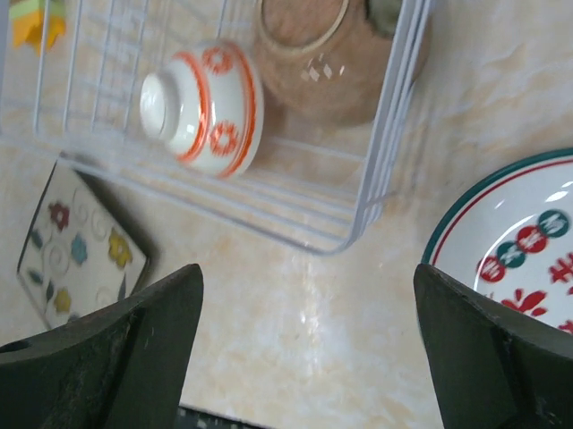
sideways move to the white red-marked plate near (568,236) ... 0.164 m to the right
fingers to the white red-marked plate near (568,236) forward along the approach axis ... 0.069 m
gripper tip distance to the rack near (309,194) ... 0.195 m
